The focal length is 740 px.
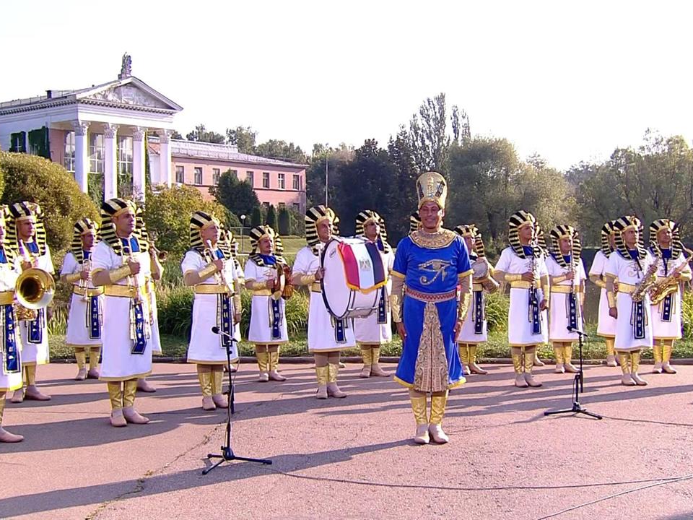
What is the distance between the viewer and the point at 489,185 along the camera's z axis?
42280mm

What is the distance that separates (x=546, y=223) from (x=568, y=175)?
43.5 ft

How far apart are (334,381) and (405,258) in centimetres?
298

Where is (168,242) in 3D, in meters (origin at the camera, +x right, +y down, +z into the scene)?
(-5.98, -0.60, 24.94)

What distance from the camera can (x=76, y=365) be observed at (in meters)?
13.0

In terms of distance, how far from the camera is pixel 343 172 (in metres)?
46.1

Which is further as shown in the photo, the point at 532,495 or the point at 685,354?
the point at 685,354

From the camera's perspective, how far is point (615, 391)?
382 inches

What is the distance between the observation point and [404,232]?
43006 millimetres

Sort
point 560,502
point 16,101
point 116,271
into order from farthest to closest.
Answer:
point 16,101, point 116,271, point 560,502

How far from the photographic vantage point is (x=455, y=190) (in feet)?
141

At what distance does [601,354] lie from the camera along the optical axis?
1281 cm

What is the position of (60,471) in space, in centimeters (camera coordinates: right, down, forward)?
(-242, 179, 629)

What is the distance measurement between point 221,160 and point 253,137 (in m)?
15.6

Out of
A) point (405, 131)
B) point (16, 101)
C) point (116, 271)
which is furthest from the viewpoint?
point (405, 131)

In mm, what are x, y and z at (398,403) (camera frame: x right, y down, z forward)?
(644, 1762, 9105)

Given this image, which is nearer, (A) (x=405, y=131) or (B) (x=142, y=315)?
(B) (x=142, y=315)

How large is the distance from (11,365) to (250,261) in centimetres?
425

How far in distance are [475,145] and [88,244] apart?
117ft

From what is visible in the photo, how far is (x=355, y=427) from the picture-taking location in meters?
7.78

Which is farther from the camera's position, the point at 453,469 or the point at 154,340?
the point at 154,340

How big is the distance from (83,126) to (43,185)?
583 centimetres

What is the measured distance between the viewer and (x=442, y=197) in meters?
7.11
